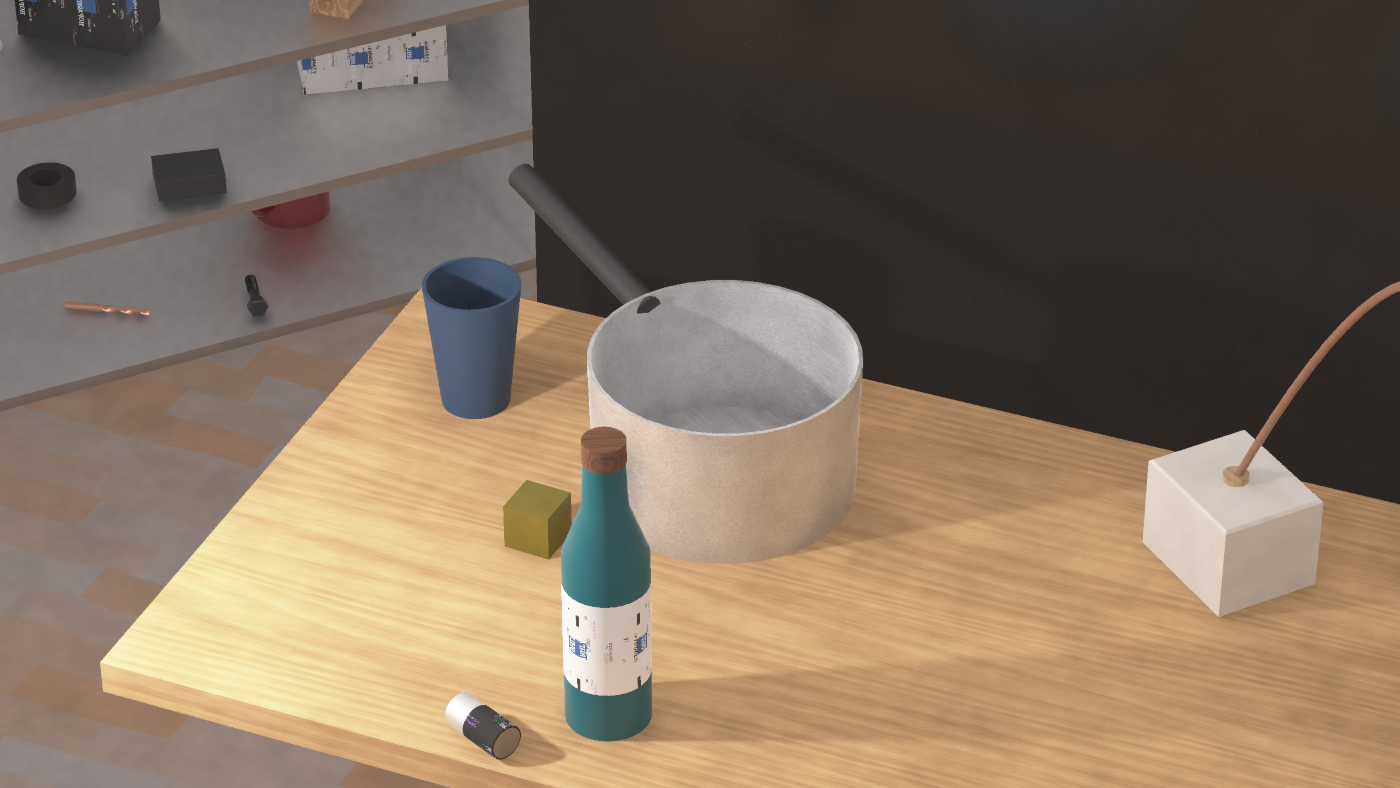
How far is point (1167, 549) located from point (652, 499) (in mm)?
371

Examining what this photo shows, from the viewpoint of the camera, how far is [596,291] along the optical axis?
3.551 meters

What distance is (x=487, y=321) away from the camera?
3.101 metres

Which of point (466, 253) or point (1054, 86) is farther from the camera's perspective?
point (466, 253)

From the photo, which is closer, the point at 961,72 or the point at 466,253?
the point at 961,72

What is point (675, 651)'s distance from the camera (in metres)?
2.930

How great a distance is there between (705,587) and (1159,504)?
12.99 inches

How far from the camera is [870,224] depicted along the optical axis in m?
3.400

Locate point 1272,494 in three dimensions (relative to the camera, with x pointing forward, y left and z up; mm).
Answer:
(2952, -404, -71)

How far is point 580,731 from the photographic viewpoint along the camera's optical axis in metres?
2.852

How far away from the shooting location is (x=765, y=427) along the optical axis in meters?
3.144

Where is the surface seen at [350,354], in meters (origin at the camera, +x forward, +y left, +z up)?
(4.337, 0.362, 0.041)

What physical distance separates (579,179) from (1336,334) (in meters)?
0.863

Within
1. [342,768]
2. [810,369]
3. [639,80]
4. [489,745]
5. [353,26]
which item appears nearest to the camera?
[489,745]

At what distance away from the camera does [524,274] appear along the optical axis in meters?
4.460

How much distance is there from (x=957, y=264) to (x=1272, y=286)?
26.4 centimetres

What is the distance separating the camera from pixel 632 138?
344.8cm
